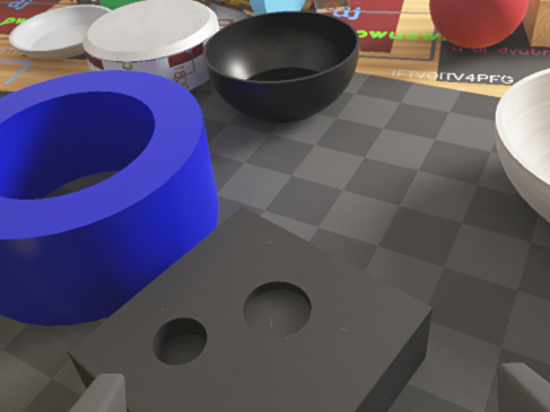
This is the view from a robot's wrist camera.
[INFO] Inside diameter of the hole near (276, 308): 2 centimeters
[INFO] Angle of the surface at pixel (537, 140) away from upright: 41°
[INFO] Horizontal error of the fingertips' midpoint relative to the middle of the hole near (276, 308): 4 centimeters
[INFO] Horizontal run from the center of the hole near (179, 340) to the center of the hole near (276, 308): 3 centimeters
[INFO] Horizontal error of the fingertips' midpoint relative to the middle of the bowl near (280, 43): 21 centimeters
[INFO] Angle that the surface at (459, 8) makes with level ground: 78°
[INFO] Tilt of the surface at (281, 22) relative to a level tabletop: 85°
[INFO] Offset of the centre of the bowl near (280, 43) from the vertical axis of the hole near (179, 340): 18 centimeters
